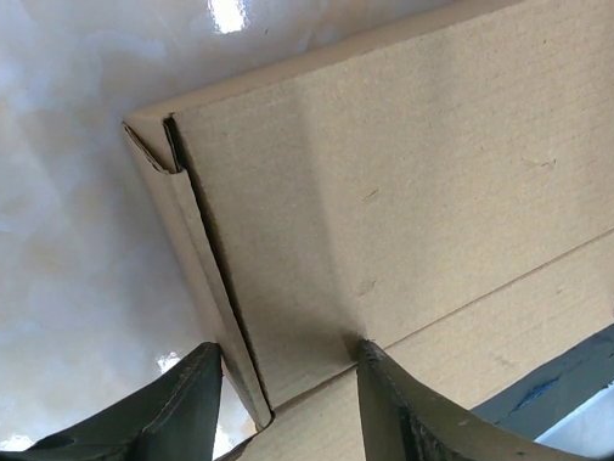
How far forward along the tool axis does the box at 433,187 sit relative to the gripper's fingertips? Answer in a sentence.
Measured along the approach axis, the fingertips are short of the box by 0.026m.
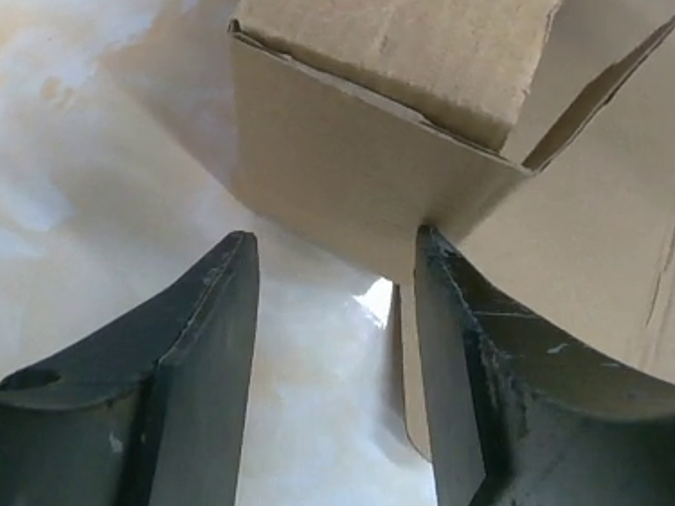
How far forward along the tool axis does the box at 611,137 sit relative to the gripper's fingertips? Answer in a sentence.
Measured along the approach axis, the fingertips are short of the box at 611,137 by 0.086m.
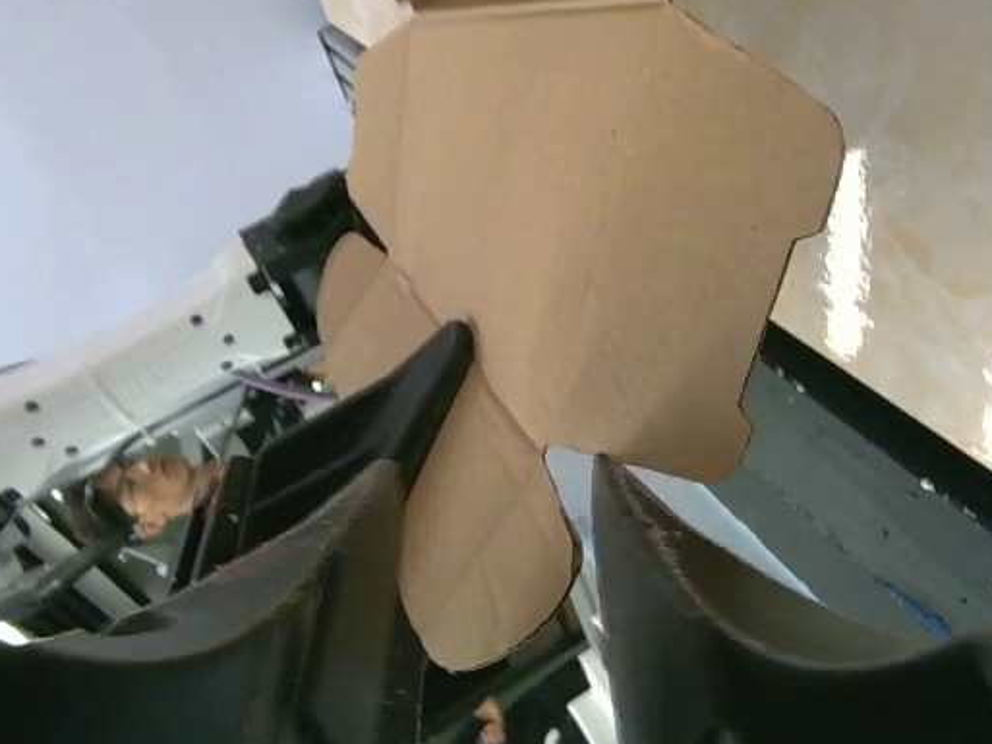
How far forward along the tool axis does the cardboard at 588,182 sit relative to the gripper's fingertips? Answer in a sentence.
Measured along the approach axis, the fingertips are short of the cardboard at 588,182 by 0.045m.
